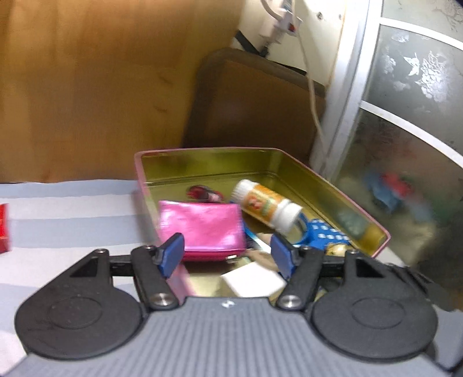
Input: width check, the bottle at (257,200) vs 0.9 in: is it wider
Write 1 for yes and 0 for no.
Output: 1
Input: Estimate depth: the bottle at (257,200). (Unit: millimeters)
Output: Approx. 316 mm.
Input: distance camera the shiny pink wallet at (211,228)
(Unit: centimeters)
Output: Approx. 24.5 cm.
